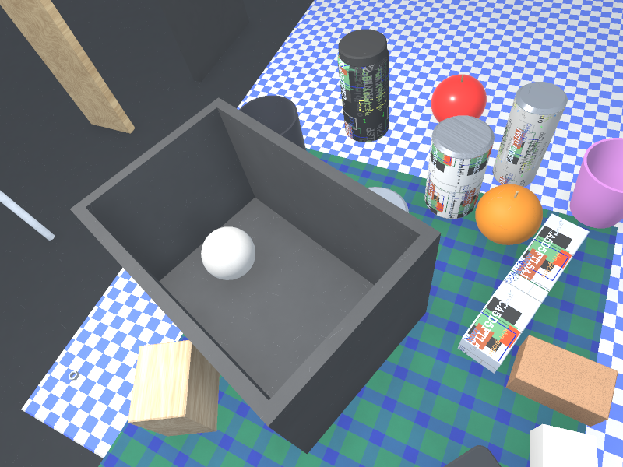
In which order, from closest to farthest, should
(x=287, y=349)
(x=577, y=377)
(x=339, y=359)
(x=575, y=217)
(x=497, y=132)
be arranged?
(x=339, y=359) → (x=577, y=377) → (x=287, y=349) → (x=575, y=217) → (x=497, y=132)

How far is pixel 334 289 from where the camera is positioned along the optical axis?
1.719 feet

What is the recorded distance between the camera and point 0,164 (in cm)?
198.4

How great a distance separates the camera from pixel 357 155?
2.109 feet

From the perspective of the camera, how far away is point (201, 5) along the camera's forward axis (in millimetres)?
1952

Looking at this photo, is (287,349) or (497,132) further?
(497,132)

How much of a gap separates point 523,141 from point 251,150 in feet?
1.039

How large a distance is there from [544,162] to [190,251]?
0.498 metres

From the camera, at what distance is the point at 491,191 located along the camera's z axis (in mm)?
503

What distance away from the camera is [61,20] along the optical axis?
153.2cm

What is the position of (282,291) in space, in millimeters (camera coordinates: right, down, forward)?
(-36, 72, 533)

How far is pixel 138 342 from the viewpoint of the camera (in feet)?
1.738

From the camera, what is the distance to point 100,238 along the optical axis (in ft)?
1.329

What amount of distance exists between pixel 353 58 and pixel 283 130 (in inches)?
6.70

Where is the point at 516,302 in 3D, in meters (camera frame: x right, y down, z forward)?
(0.216, 0.072, 0.450)

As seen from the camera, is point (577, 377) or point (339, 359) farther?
point (577, 377)

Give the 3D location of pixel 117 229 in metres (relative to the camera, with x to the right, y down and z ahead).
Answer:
(-0.214, -0.005, 0.474)

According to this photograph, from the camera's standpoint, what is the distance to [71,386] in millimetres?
511

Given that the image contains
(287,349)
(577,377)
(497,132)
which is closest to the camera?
(577,377)

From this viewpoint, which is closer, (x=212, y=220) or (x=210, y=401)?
(x=210, y=401)

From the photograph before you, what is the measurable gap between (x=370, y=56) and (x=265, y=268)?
0.297 meters

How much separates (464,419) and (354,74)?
1.379 ft

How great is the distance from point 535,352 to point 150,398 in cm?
36.8
